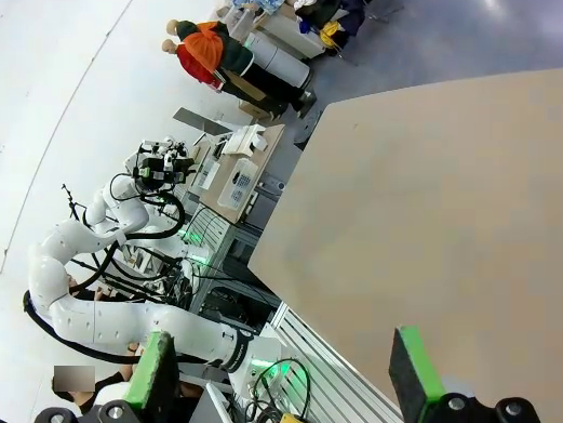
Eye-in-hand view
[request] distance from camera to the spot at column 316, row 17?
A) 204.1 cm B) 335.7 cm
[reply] B)
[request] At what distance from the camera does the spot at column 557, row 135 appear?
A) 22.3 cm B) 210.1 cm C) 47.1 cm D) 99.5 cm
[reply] C)
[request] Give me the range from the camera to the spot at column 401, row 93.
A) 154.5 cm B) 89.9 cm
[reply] B)
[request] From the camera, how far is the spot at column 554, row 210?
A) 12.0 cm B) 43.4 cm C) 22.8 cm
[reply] B)
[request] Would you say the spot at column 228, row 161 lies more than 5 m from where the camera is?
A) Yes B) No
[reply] B)
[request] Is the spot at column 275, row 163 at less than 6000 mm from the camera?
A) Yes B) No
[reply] A)
